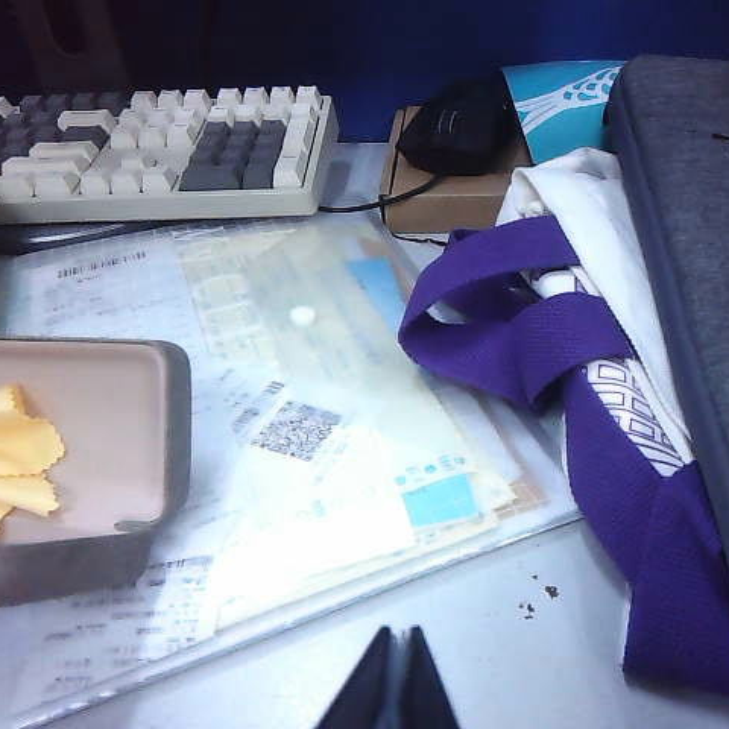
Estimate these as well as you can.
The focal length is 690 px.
<question>From the tips of the fingers, how far is it to the purple strap @ (637, 501) (inches)? Leave out the unit.</question>
<answer>6.1</answer>
<question>Which way is the case @ (75, 456), left or right of the gripper jaws?</question>
<answer>left</answer>
<question>By how much should the gripper move forward to bring its tips level with the case @ (75, 456) (inches)? Leave out the unit.</question>
<answer>5.0</answer>
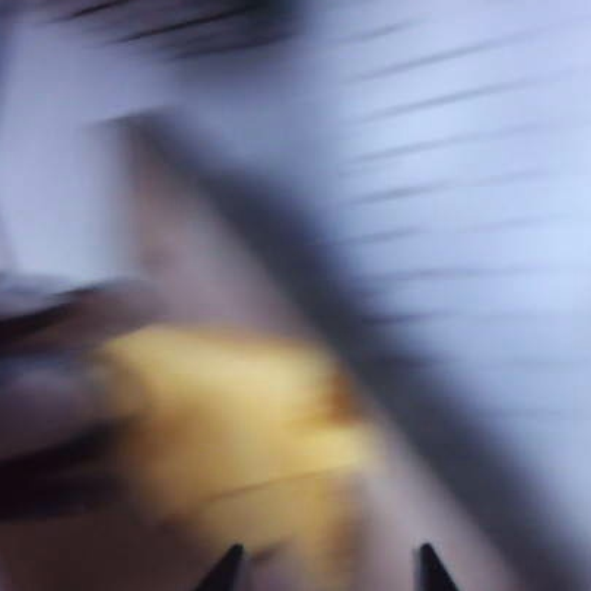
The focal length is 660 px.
<question>From the tips of the fingers, how far is it to the yellow cloth @ (240, 438) (inches)? Leave out the unit.</question>
<answer>3.0</answer>
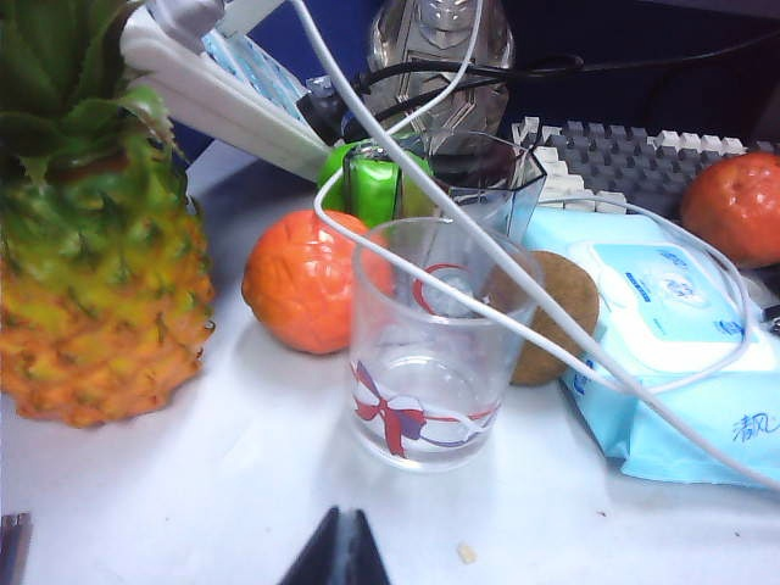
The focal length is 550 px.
<question>From the tips of the fingers, how far is it to the pineapple @ (92, 244) (inches)? Leave out the unit.</question>
<answer>6.1</answer>
